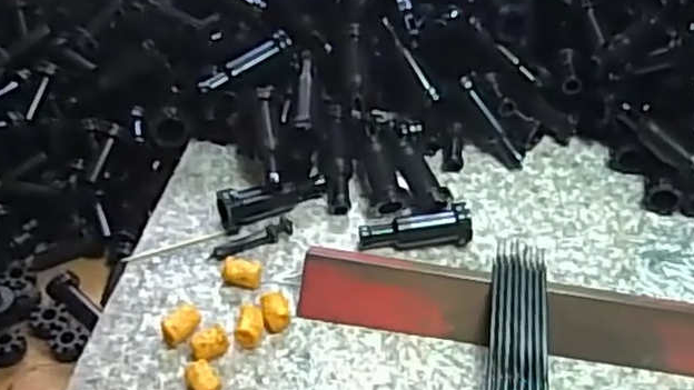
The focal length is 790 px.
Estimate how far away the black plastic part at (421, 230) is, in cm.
46.8
